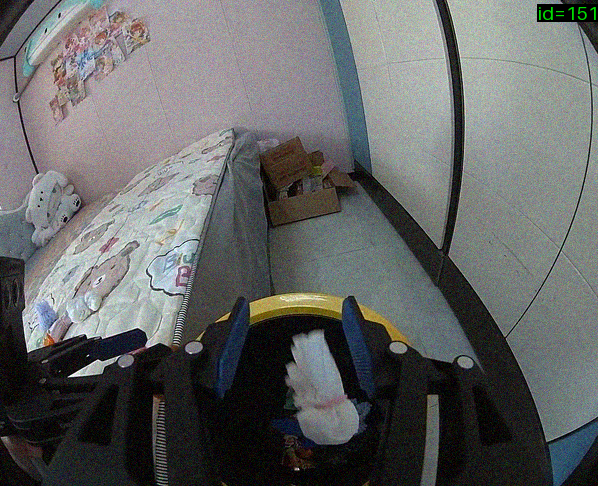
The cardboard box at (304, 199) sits 141.7 cm from the camera.
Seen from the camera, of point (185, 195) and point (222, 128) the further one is point (222, 128).
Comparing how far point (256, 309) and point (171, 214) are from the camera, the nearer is point (256, 309).
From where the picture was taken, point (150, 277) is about 34.9 cm away.
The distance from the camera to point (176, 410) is 4.4 cm.
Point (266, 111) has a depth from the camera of 141.4 cm.
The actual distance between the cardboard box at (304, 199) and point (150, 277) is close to 115.2 cm.
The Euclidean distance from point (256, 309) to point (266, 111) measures 149.0 cm.
